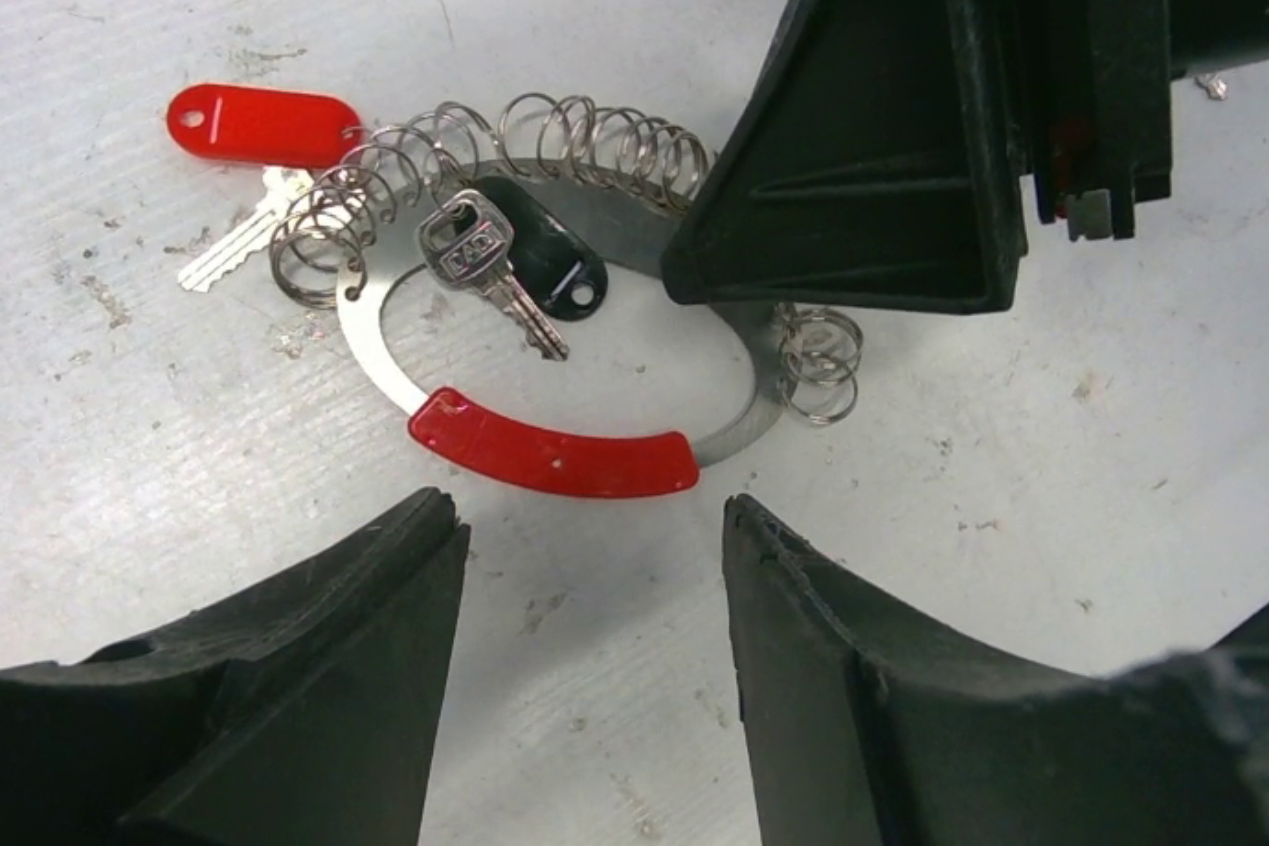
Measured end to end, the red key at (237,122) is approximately 1.9 inches.
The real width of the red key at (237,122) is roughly 0.8 inches.
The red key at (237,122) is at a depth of 8.2 inches.
